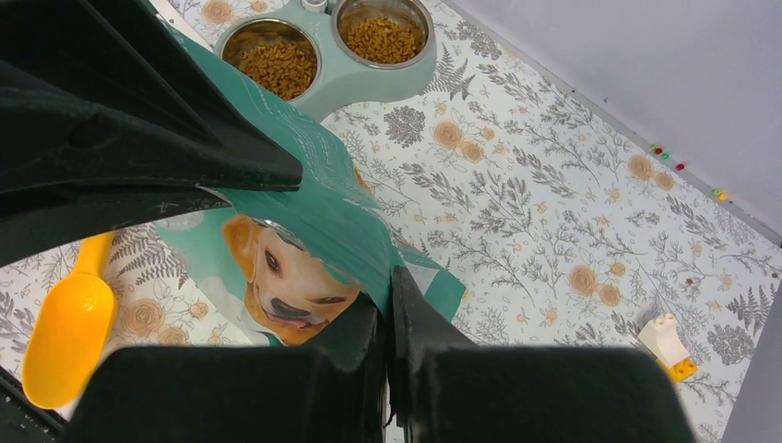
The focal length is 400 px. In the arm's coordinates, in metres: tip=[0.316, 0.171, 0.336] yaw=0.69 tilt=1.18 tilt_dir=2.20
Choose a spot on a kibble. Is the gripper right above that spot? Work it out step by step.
Kibble: pixel (275, 64)
Going straight down, the gripper lands at: (352, 326)
Offset right in the image ≈ -0.108 m
Offset up in the image ≈ 0.312 m
Image right, in the arm's axes = (cos(yaw), sin(yaw)) = (cos(0.69), sin(0.69)) = (0.771, 0.637)
Image up, in the arm's axes = (-sin(yaw), cos(yaw)) = (-0.637, 0.771)
Move = offset right × image right + offset up × image up = -0.108 × (0.771, 0.637) + 0.312 × (-0.637, 0.771) = (-0.282, 0.172) m
Goal = tip + move = (0.316, 0.171) + (-0.282, 0.172) = (0.034, 0.343) m
Distance to move = √((-0.282)² + 0.172²) = 0.330 m
Lined up (within 0.02 m)? 0.330 ≥ 0.02, so no
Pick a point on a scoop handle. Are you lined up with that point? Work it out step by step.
Scoop handle: pixel (101, 245)
Going straight down, the gripper lands at: (352, 326)
Offset right in the image ≈ -0.267 m
Offset up in the image ≈ 0.077 m
Image right, in the arm's axes = (cos(yaw), sin(yaw)) = (cos(0.69), sin(0.69)) = (0.771, 0.637)
Image up, in the arm's axes = (-sin(yaw), cos(yaw)) = (-0.637, 0.771)
Move = offset right × image right + offset up × image up = -0.267 × (0.771, 0.637) + 0.077 × (-0.637, 0.771) = (-0.255, -0.111) m
Goal = tip + move = (0.316, 0.171) + (-0.255, -0.111) = (0.061, 0.060) m
Distance to move = √((-0.255)² + (-0.111)²) = 0.278 m
Lined up (within 0.02 m)? 0.278 ≥ 0.02, so no
